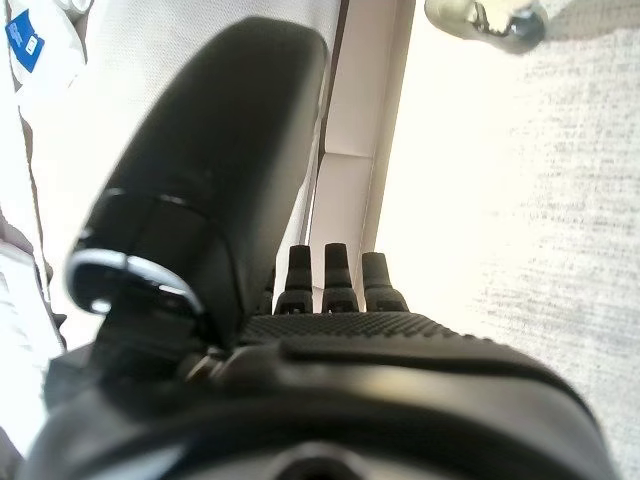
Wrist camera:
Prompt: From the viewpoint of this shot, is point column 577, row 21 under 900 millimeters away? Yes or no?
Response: Yes.

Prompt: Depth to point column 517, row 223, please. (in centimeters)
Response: Approx. 49.7 centimeters.

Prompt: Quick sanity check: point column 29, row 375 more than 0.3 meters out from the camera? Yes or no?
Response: Yes.

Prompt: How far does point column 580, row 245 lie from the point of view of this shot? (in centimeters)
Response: Approx. 45.7 centimeters.

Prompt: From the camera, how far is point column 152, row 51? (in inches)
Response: Approx. 14.0 inches.

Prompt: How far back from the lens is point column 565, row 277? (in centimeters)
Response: Approx. 47.1 centimeters.

